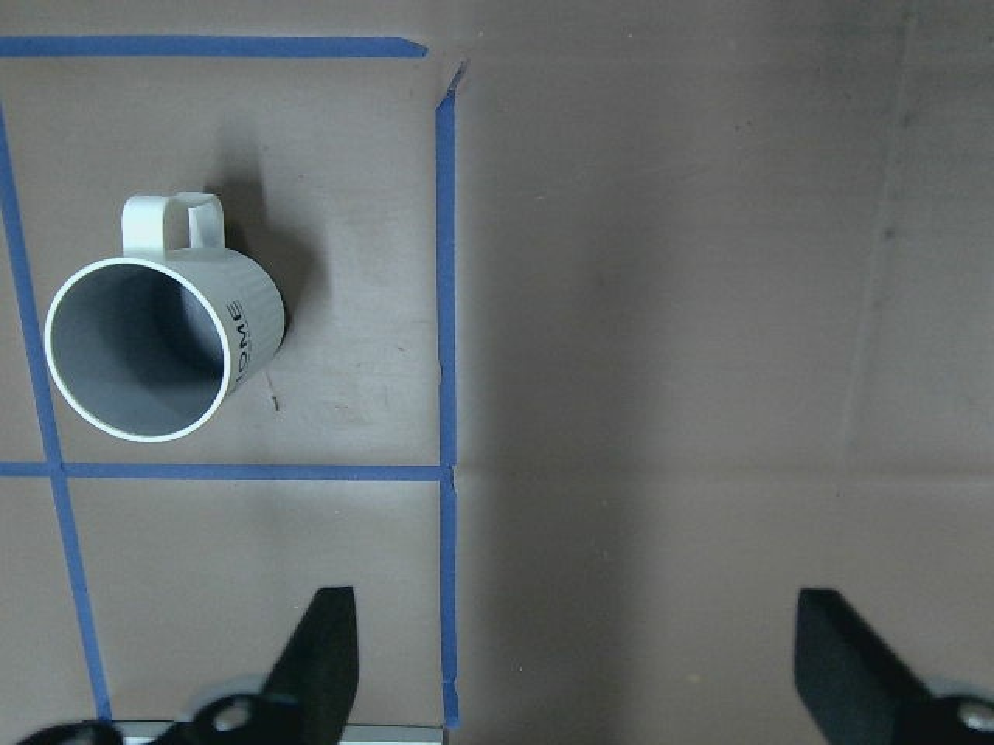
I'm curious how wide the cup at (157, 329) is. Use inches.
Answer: about 4.2 in
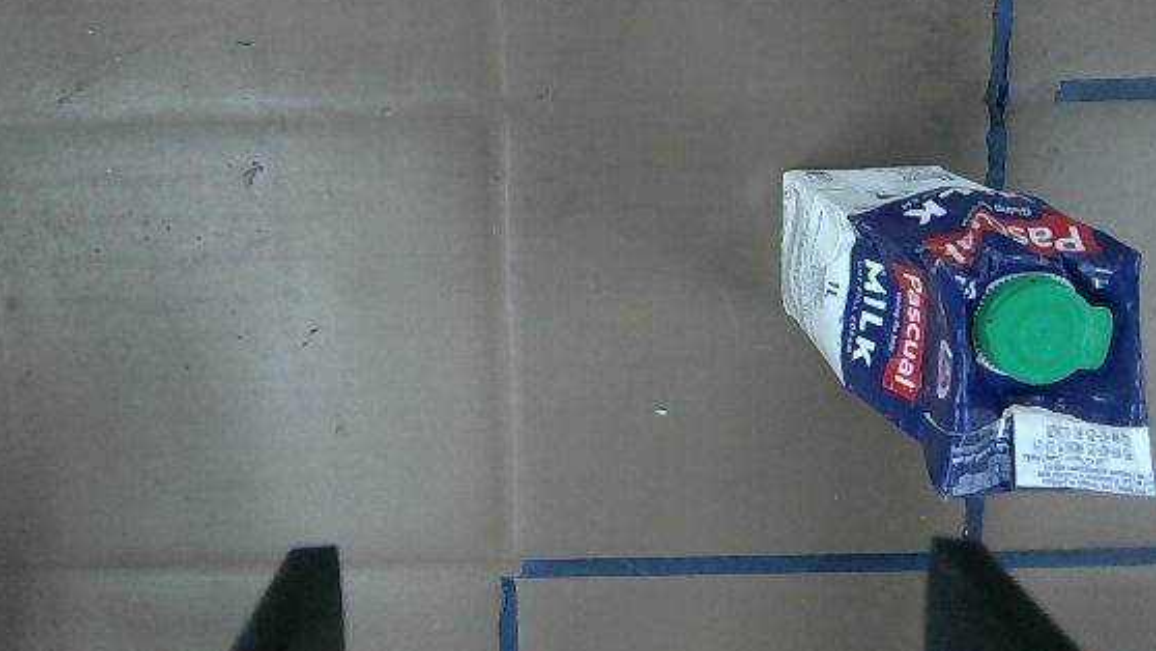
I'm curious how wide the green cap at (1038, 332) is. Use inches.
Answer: about 1.5 in
